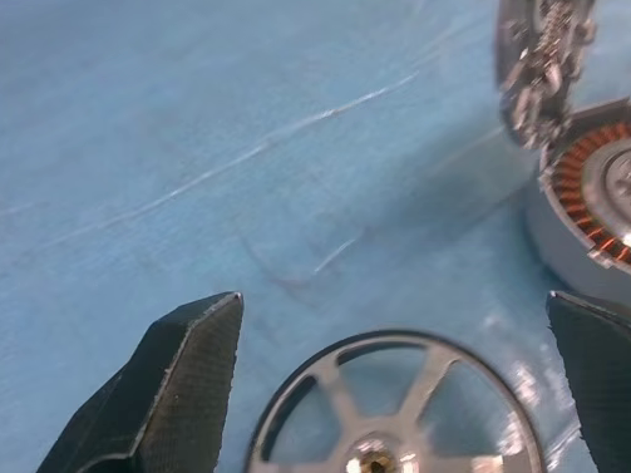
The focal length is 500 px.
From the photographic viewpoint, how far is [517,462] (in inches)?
5.70

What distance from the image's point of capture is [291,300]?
190 mm

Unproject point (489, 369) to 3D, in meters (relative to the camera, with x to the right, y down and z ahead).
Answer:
(0.061, 0.047, 0.166)

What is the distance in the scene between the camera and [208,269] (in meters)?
0.202

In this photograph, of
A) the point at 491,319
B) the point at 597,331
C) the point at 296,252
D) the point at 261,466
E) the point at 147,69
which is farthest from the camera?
the point at 147,69

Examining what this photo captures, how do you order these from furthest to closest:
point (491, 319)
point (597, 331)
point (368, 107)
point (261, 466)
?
point (368, 107), point (491, 319), point (261, 466), point (597, 331)

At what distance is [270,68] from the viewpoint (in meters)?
0.280

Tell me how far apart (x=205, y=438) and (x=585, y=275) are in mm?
149

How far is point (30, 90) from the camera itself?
282 mm

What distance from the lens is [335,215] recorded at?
21.4cm

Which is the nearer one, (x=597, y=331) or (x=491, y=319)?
(x=597, y=331)

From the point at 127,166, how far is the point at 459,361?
176mm

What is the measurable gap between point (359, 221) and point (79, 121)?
0.161 metres

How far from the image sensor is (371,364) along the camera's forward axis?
17.1cm

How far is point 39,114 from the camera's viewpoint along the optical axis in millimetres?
269

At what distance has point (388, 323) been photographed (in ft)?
0.591

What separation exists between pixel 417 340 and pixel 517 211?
78mm

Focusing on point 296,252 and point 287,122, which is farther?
point 287,122

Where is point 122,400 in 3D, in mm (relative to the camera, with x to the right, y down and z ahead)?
(-26, 22, 66)

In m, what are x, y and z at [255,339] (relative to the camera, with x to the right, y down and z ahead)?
(-0.022, 0.038, 0.180)

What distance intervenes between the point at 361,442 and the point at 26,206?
0.608 ft

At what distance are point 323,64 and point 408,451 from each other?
8.26 inches
